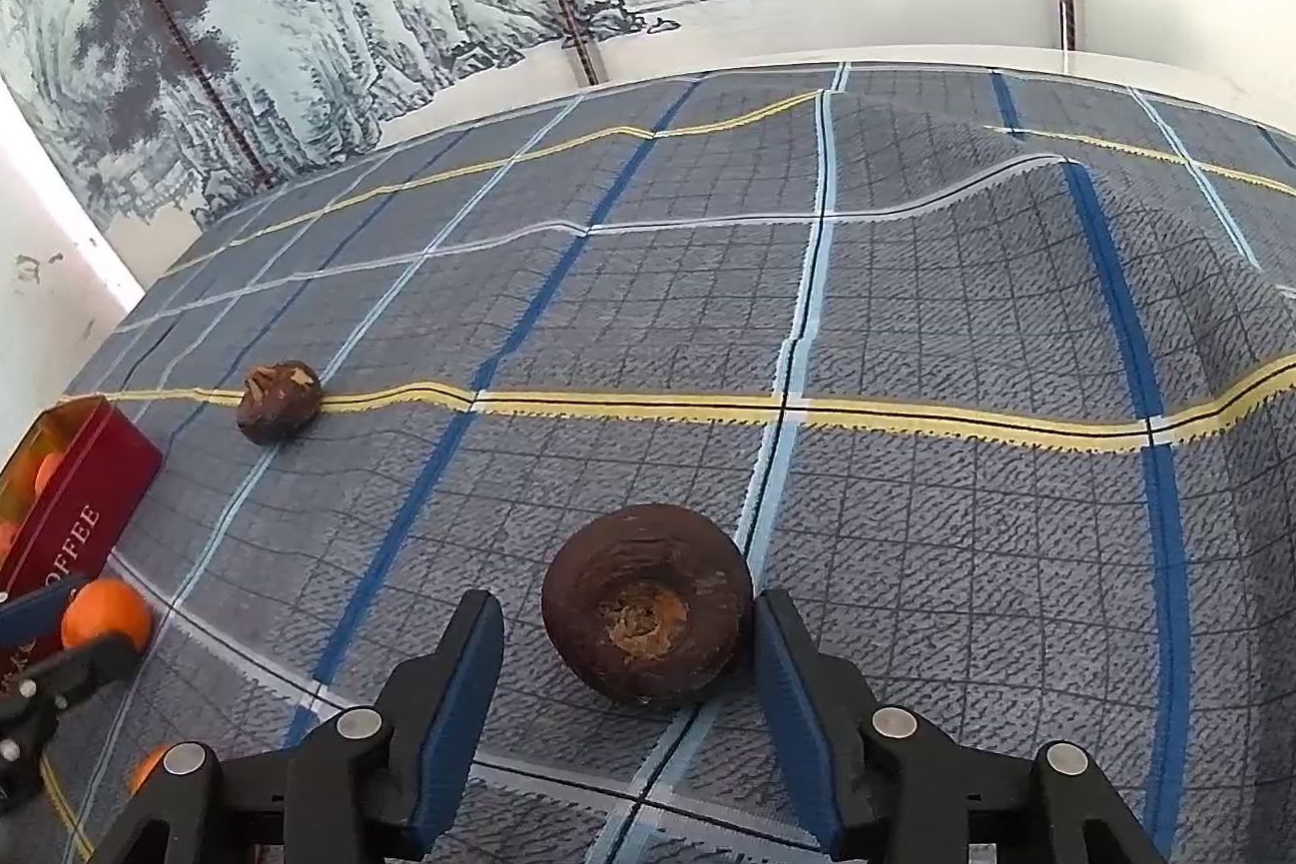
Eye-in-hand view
Operator: Suppose the right side of the image were blacked out. Would the orange fruit at (106, 607) be hidden? Format: JSON
Robot: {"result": "no"}
Operator: If the orange fruit at (106, 607) were shoved straight away from the dark brown round fruit at (649, 594), which way would it slide in the camera's view, right or left? Format: JSON
Robot: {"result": "left"}
